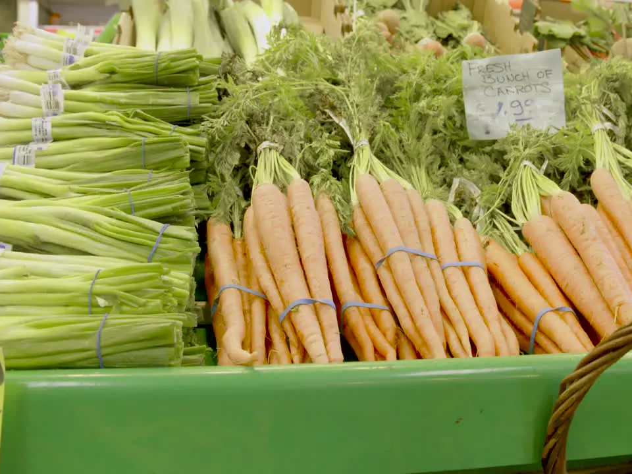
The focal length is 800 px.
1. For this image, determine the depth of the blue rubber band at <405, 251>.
Roughly 0.765 m
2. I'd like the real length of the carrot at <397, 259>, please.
Roughly 0.188 m
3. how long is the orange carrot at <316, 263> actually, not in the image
Roughly 0.172 m
